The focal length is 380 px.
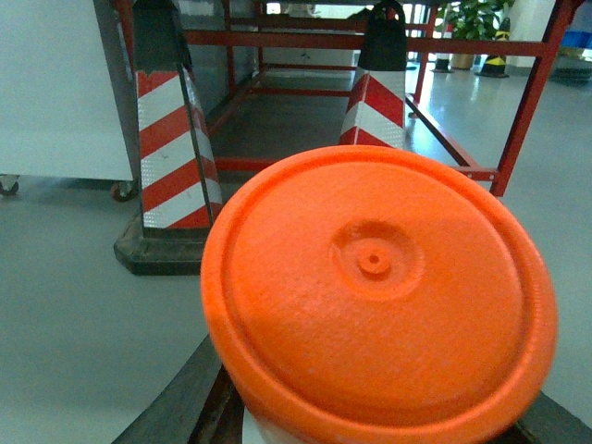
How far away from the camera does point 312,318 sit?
6.1cm

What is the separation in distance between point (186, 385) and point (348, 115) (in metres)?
1.013

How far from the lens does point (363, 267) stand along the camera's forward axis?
0.062 meters

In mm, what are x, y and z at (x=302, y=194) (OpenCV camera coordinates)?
(0, -6, 64)

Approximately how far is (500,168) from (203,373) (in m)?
1.490

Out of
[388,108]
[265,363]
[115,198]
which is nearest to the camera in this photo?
[265,363]

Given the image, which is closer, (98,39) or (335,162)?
(335,162)

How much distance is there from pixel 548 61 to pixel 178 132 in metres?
1.103

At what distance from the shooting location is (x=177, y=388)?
0.224 feet

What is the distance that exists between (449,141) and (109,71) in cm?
132.8

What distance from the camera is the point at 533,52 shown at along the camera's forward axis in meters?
1.102

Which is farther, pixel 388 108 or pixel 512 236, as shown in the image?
pixel 388 108

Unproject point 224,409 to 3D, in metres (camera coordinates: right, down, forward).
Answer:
(-0.015, 0.034, 0.070)

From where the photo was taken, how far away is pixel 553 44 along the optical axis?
3.571 feet

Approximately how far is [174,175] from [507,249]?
0.977 meters

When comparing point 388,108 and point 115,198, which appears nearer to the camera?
point 388,108

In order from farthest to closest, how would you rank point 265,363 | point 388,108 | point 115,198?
point 115,198 > point 388,108 > point 265,363

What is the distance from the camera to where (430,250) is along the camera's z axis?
6.3 cm

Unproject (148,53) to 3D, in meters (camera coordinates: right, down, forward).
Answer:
(-0.348, -0.400, 0.839)

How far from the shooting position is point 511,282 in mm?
61

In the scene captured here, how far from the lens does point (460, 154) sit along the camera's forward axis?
149.6cm

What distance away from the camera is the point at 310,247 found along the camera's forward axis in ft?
0.203

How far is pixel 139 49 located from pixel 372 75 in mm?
543
